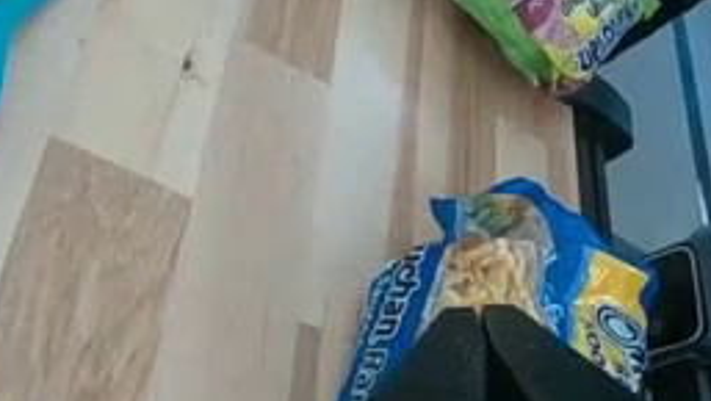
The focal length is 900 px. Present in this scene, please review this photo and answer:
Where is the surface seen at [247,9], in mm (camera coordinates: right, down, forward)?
(-40, -71, 336)

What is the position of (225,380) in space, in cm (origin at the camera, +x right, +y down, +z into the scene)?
(-3.7, 5.2, 26.3)

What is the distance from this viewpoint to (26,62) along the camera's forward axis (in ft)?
0.882

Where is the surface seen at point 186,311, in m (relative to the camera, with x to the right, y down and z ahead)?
(-0.049, 0.032, 0.265)

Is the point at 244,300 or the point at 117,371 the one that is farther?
the point at 244,300

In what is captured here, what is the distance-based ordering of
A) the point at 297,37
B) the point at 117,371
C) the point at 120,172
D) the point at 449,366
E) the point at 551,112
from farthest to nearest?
the point at 551,112 → the point at 297,37 → the point at 120,172 → the point at 117,371 → the point at 449,366

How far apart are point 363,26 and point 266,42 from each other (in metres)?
0.056

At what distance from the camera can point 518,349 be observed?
91mm

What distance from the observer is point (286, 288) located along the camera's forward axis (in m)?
0.291

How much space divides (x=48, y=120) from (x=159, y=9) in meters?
0.065

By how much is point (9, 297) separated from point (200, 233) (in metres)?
0.062

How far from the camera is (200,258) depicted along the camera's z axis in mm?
275

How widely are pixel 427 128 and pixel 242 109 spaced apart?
0.297ft

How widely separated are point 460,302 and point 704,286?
130 millimetres

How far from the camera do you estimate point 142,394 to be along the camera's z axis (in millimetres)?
246

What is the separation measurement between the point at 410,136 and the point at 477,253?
95mm

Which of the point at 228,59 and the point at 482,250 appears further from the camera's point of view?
the point at 228,59

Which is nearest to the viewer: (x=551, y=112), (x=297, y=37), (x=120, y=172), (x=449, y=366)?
(x=449, y=366)

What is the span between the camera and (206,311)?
26.9 cm

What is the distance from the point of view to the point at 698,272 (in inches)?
13.76

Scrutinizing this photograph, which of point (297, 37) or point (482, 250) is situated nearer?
point (482, 250)

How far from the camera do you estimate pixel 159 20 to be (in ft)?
1.004

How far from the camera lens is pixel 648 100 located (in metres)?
2.445
